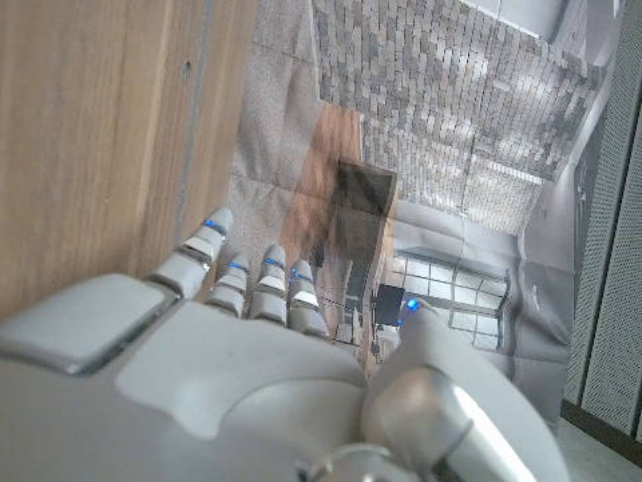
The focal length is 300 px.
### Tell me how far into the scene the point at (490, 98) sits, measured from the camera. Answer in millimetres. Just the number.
643

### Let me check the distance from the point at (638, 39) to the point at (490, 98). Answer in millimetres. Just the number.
1308

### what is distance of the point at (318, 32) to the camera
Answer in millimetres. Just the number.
564

